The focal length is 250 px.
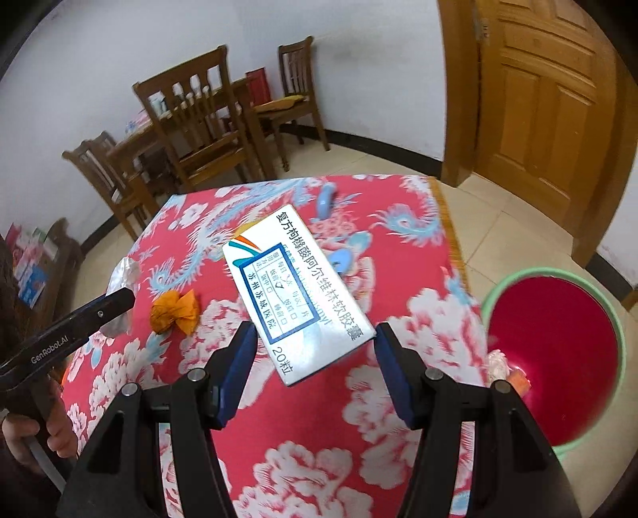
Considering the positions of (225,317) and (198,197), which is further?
(198,197)

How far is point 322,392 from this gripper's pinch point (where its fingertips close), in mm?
88

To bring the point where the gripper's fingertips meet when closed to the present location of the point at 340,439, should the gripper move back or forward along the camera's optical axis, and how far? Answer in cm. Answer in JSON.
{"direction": "forward", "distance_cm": 2.5}

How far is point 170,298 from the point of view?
0.852ft

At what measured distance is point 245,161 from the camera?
1126 millimetres

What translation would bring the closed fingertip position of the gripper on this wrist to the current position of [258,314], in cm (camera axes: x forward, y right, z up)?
(-1.0, -3.0, 1.1)

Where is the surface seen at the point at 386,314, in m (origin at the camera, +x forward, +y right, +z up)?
(0.219, 0.066, -0.047)

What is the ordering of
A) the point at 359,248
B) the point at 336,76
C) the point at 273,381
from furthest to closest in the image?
the point at 336,76 > the point at 359,248 > the point at 273,381

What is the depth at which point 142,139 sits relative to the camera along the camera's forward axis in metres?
0.82

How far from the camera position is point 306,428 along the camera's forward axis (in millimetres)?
164

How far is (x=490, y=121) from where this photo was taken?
935 mm

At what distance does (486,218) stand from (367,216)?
3.450 feet

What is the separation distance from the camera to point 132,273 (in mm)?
178

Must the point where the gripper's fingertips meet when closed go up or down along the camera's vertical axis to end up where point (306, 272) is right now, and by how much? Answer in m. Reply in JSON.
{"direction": "up", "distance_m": 0.032}

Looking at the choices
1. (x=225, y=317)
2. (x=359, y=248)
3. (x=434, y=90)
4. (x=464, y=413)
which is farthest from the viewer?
(x=434, y=90)

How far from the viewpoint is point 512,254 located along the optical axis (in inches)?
32.89

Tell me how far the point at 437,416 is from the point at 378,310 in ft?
0.56

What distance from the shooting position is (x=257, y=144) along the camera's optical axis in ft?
4.14

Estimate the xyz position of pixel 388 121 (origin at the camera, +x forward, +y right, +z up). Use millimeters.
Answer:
(1290, 443, 884)

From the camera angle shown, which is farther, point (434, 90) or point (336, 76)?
point (336, 76)

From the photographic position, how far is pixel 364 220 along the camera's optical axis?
1.022 ft

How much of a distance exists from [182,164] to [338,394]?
1119 millimetres

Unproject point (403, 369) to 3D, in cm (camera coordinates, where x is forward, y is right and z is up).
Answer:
(7.9, 3.1, -3.8)

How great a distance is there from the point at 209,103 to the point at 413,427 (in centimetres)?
116.5

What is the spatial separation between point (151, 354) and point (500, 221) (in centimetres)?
138.2

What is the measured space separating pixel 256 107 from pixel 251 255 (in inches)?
73.56
